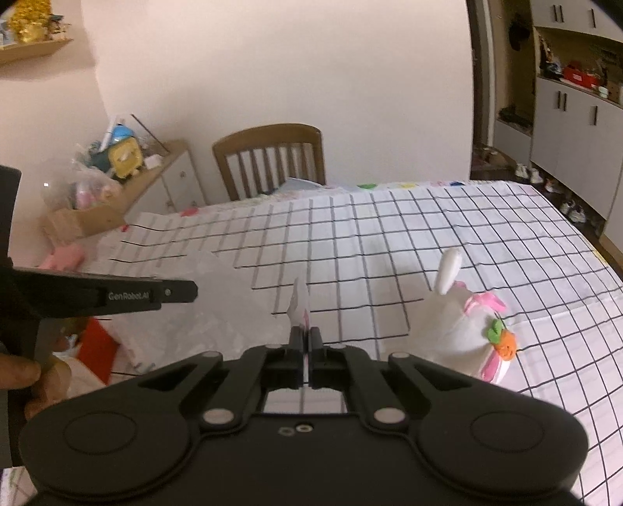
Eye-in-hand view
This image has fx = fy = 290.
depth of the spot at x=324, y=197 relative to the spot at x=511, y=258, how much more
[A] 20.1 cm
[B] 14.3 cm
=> [A]
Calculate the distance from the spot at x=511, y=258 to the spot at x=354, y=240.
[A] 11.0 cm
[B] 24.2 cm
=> [B]
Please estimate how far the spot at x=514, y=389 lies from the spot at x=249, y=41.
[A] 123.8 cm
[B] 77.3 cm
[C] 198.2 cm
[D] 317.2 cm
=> [A]
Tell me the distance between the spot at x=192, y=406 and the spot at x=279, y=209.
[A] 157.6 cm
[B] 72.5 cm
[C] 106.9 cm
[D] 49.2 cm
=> [D]
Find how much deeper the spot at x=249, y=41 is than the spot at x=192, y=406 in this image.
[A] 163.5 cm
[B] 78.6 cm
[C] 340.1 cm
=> [B]
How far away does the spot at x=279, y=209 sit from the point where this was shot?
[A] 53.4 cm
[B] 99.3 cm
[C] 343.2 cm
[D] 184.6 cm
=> [A]
